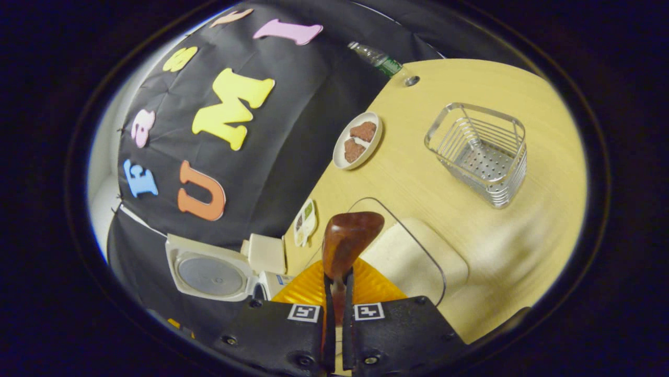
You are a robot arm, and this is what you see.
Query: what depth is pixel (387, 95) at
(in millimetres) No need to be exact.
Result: 465 mm
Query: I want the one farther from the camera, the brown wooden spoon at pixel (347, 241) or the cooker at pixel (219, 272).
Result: The cooker
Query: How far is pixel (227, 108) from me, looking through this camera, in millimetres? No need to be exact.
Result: 495 mm
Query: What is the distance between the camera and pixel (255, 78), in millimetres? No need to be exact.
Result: 453 mm
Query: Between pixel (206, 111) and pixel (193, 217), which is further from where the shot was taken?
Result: Pixel (193, 217)
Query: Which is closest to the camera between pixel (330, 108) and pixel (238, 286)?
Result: Pixel (238, 286)
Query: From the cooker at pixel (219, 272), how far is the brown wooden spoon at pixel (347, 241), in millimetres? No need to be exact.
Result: 377 mm
